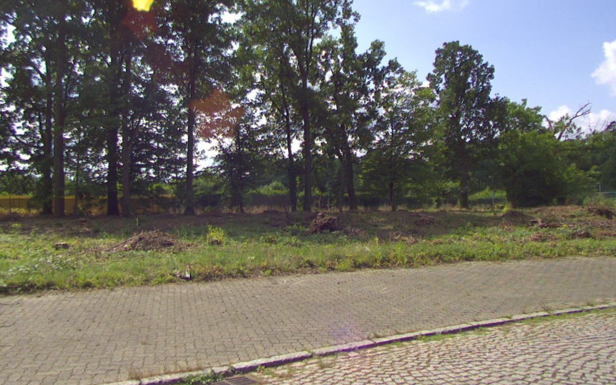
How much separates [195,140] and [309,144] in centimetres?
1403

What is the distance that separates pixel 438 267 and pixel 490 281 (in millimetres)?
2102

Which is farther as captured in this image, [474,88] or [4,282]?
[474,88]

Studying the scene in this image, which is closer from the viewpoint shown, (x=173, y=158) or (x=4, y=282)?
(x=4, y=282)

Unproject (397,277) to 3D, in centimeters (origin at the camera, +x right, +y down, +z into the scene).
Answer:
(179, 167, 1056)

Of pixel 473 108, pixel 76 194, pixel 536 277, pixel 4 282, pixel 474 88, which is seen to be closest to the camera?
pixel 4 282

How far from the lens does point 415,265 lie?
40.6 feet

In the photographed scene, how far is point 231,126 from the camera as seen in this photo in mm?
41663

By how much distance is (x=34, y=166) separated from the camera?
119 feet

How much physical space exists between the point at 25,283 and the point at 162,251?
4.52 metres

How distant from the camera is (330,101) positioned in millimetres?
57105

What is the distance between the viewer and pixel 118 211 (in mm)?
39396

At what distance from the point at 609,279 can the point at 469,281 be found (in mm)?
2906

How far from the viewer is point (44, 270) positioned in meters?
9.35

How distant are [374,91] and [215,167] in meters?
26.9

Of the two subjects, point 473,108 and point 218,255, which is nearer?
point 218,255

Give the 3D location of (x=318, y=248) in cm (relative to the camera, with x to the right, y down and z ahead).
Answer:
(24, 136, 1288)

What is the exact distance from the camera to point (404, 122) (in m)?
54.2

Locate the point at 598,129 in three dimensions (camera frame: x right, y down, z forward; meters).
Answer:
(40.26, -8.49, 76.31)

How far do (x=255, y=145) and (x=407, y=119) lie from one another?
21940 millimetres

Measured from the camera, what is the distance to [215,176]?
146ft

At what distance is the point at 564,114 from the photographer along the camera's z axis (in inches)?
3372

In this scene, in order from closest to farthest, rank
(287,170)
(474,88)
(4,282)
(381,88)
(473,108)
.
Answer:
(4,282) < (287,170) < (381,88) < (474,88) < (473,108)
